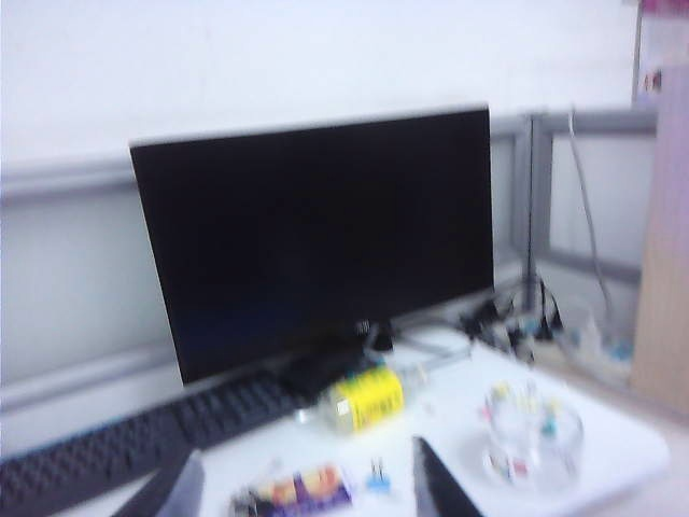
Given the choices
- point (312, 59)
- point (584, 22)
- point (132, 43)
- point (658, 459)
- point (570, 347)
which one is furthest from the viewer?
point (584, 22)

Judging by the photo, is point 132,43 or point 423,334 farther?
point 423,334

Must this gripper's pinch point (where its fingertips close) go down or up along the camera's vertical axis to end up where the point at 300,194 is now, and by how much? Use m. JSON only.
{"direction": "up", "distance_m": 0.129}

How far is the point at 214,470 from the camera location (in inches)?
24.19

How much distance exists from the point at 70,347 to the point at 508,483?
0.595 m

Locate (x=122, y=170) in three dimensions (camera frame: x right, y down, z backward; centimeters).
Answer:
(-30.5, -11.7, -64.6)

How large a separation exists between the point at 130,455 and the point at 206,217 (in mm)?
315

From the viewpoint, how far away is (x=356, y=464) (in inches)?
23.66

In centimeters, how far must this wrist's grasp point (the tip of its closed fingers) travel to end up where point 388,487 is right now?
51.7

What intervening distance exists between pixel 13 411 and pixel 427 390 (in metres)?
0.571

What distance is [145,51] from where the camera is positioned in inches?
26.14

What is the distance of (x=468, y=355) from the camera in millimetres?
831

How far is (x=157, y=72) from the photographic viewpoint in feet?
2.218

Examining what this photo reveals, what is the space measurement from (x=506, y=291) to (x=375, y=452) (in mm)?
548

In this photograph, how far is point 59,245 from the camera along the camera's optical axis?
0.647 metres

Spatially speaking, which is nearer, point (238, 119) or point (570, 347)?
point (238, 119)

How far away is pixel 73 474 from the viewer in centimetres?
59.2

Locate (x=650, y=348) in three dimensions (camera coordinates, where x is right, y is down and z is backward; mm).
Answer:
(450, 134, -744)

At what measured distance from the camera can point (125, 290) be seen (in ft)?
2.291

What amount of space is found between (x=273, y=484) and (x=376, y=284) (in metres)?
0.319

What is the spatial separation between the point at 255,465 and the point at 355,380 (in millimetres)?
167

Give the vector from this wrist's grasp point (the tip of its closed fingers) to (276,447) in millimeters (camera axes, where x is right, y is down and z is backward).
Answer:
(-93, 210, -552)

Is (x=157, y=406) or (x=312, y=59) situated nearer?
(x=157, y=406)

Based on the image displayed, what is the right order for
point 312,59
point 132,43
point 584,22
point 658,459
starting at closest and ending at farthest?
point 658,459
point 132,43
point 312,59
point 584,22

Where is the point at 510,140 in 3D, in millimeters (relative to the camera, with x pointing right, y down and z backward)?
(317, -241, -990)

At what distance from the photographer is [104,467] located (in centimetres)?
60.1

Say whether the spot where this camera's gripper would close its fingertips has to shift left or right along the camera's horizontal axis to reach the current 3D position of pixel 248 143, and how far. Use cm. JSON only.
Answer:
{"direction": "left", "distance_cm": 12.6}
